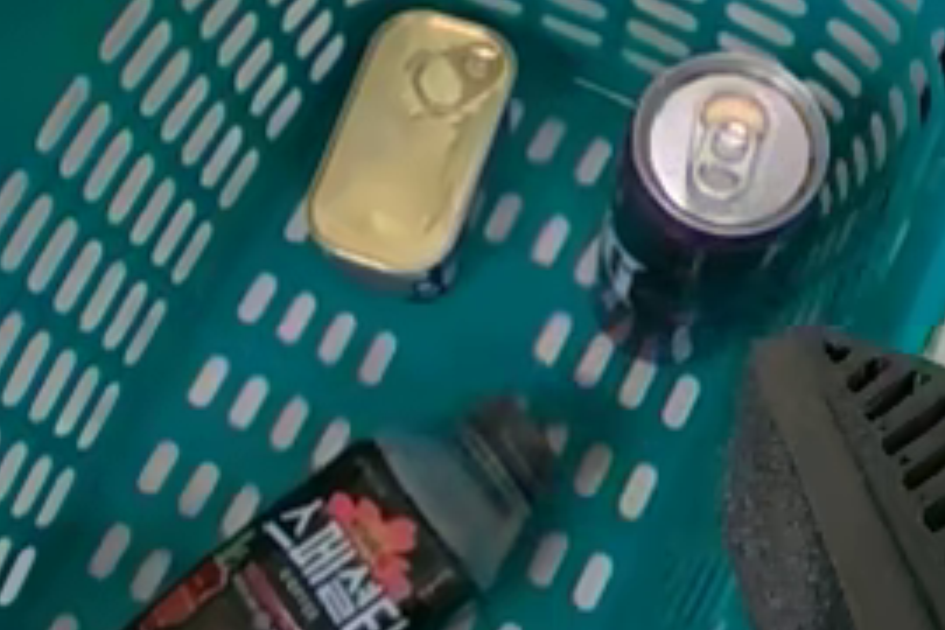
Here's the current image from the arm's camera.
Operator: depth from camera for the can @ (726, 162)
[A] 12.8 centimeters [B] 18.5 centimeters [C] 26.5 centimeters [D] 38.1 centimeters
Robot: D
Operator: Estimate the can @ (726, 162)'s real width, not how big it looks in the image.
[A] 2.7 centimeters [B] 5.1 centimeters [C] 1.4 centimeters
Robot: B
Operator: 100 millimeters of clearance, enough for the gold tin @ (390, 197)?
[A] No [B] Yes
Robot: B
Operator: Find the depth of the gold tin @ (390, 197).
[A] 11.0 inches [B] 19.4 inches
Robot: B
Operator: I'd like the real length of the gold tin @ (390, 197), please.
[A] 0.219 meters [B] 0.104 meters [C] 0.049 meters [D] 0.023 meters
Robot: B
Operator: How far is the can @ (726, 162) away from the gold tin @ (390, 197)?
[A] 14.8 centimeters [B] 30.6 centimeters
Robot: A
